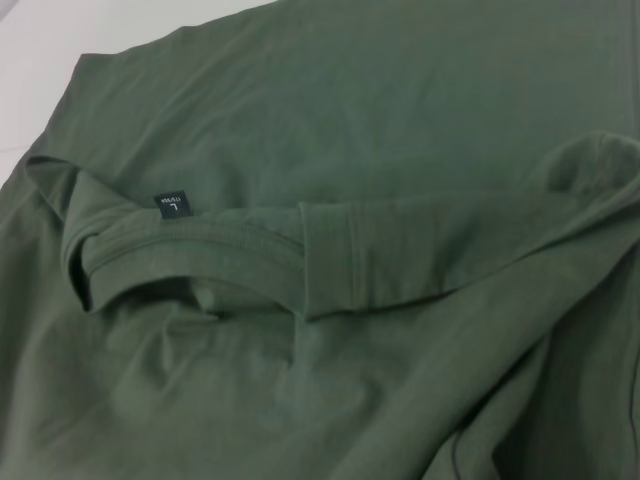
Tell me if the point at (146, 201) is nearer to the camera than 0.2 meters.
No
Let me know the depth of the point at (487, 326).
0.250 meters
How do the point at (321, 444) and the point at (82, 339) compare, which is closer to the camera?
The point at (321, 444)
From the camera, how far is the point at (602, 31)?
0.331 meters
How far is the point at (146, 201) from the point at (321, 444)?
0.244 meters
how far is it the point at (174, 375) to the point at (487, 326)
0.160 meters
